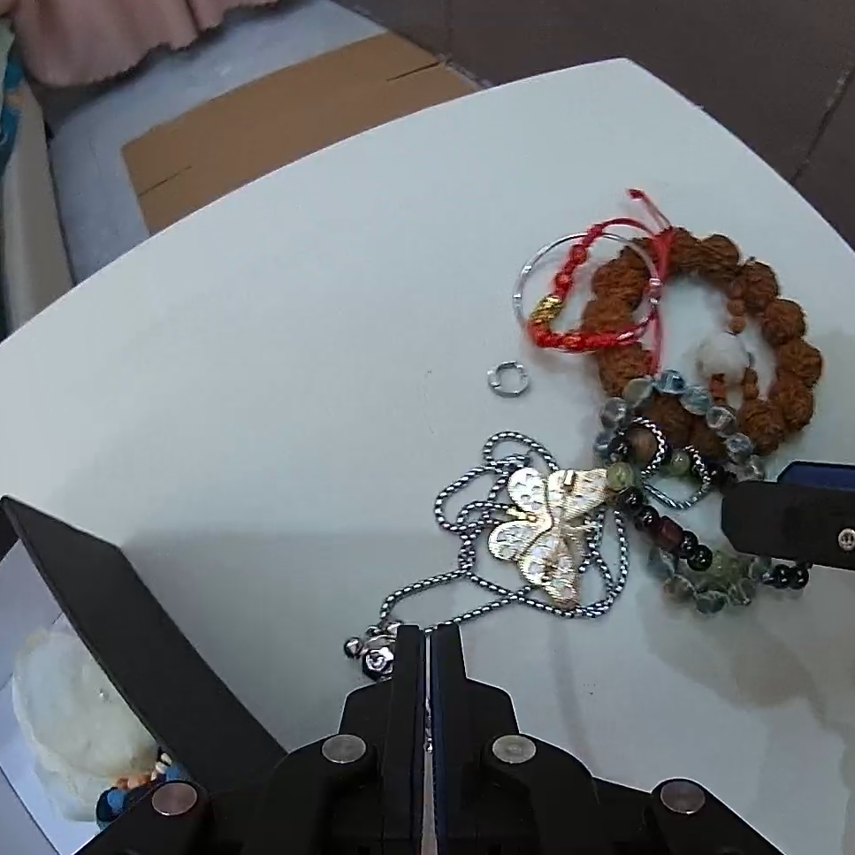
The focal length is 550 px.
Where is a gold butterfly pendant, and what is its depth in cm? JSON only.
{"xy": [548, 525], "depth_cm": 15.7}
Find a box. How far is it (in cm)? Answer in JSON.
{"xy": [131, 637], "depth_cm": 12.0}
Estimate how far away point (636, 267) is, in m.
0.163
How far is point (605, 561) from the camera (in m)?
0.154
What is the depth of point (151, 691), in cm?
10.7
